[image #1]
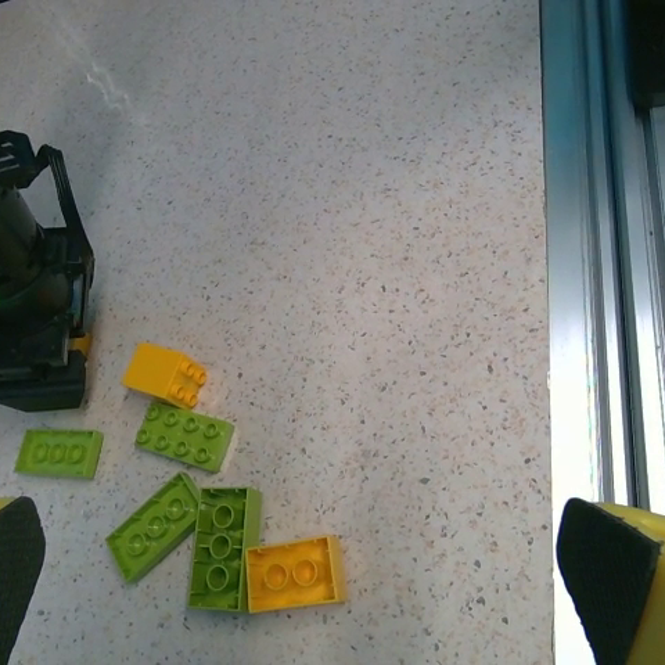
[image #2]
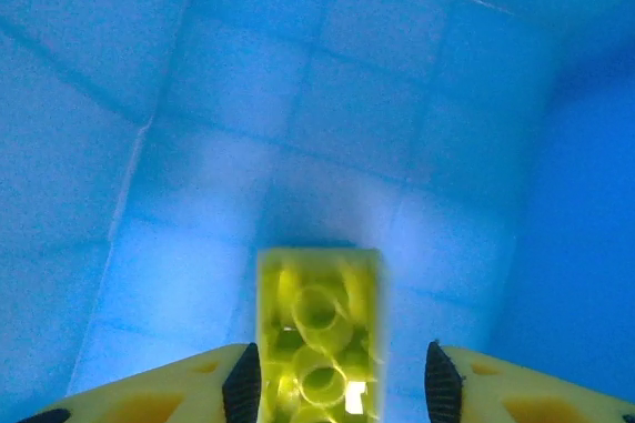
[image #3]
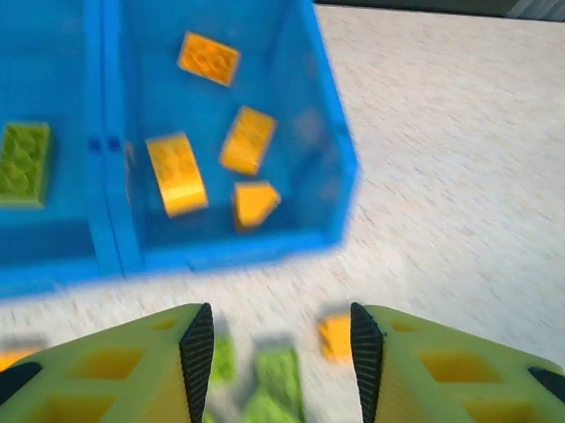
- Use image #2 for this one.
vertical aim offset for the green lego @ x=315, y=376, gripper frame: Down 1.5 cm
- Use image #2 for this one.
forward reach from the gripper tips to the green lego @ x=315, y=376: 1.1 cm
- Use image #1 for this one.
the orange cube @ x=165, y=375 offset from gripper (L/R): Left 8.6 cm
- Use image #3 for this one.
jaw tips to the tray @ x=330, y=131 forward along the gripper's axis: 18.4 cm
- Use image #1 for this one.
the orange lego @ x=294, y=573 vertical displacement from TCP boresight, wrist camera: Down 16.1 cm
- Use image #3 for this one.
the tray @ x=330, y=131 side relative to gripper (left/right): Right
